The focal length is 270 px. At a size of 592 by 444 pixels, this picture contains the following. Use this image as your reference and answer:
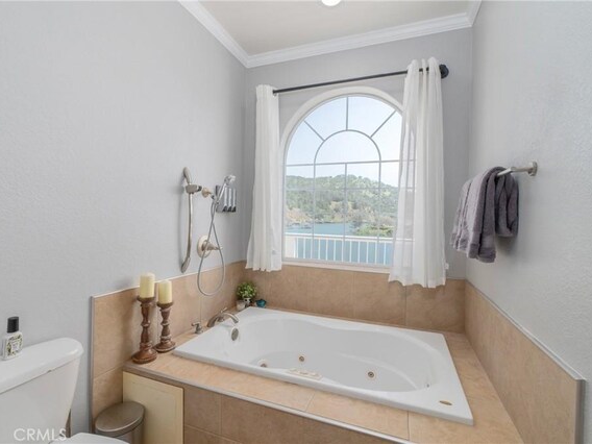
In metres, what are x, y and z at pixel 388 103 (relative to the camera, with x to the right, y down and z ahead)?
(0.73, -0.93, 2.10)

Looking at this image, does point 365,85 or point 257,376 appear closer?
point 257,376

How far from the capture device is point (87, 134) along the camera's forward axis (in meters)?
1.24

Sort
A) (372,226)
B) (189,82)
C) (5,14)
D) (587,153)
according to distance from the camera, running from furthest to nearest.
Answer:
(372,226), (189,82), (5,14), (587,153)

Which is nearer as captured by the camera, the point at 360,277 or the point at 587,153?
the point at 587,153

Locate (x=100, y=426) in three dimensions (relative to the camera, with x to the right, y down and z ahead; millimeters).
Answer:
(-866, 908, 1195)

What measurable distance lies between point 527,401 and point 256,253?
5.86 ft

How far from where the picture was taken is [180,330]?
1.79 meters

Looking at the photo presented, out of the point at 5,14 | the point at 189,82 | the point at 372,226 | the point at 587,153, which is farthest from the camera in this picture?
the point at 372,226

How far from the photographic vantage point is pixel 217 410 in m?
1.23

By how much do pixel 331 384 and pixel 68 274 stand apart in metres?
1.28

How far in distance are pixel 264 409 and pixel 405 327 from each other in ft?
4.11

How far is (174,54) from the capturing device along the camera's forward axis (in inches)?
66.7

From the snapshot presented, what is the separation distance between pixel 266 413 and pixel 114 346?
2.81ft

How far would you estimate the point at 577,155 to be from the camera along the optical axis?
2.38ft

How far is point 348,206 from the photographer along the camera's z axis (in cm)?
235

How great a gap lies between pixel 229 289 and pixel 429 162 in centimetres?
182

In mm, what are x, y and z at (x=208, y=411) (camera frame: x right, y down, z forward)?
(-402, 875, 1241)

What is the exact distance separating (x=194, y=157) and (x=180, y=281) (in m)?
0.85

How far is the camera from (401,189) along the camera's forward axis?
6.24 ft

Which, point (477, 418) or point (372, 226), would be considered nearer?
point (477, 418)

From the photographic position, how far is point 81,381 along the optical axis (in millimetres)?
1245

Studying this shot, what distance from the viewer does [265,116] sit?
2217 millimetres
